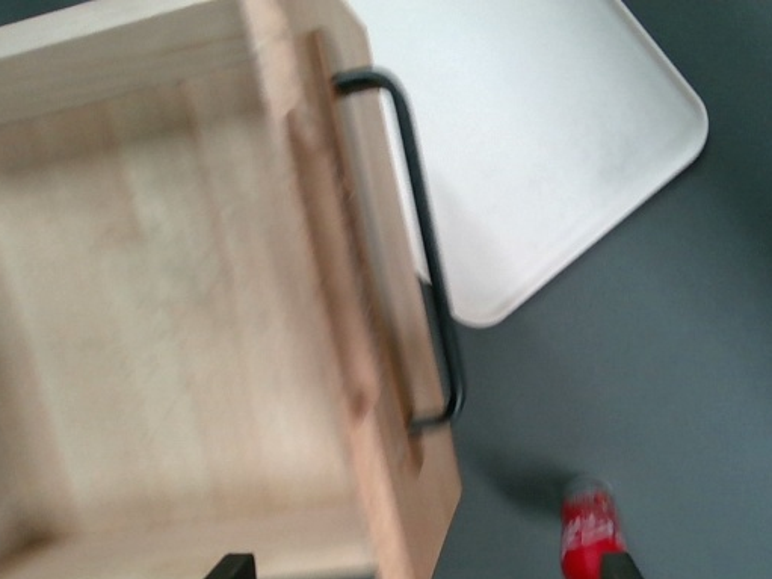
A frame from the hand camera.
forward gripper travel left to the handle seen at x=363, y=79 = 10.7 cm
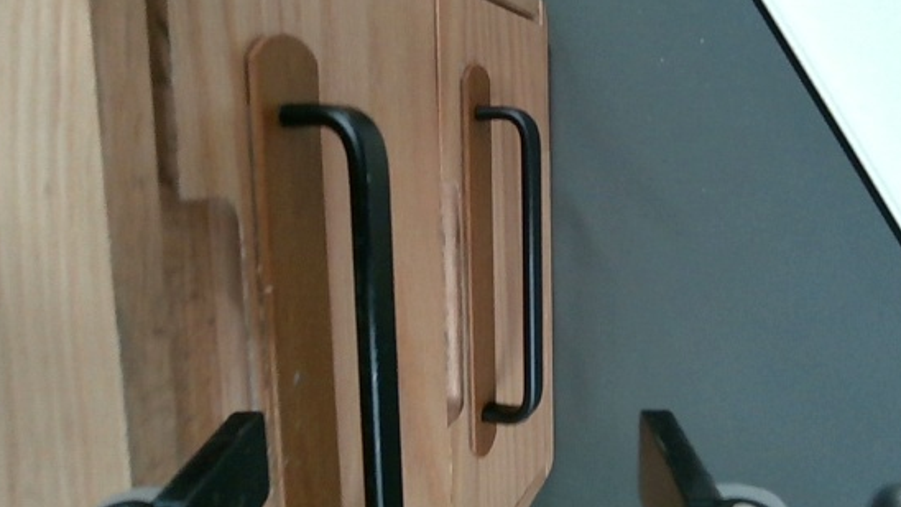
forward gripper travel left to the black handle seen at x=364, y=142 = 4.0 cm
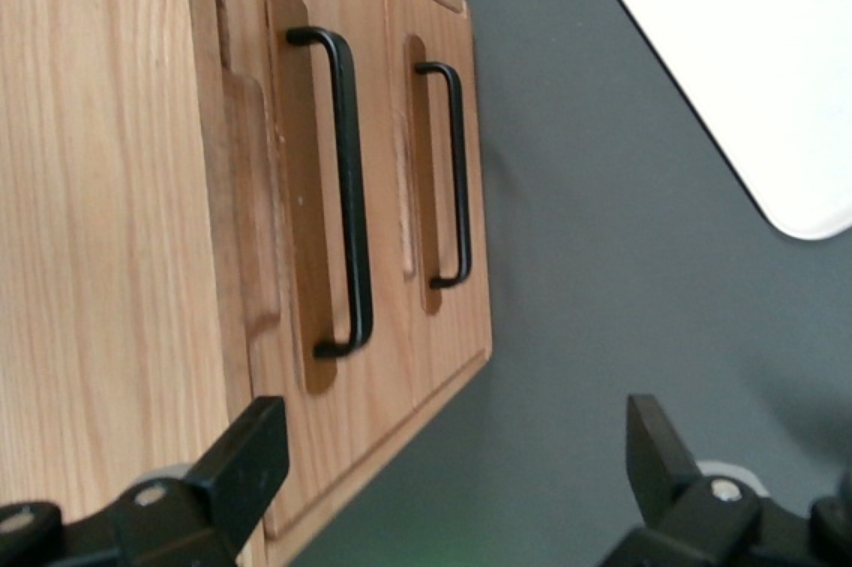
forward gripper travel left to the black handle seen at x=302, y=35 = 14.9 cm
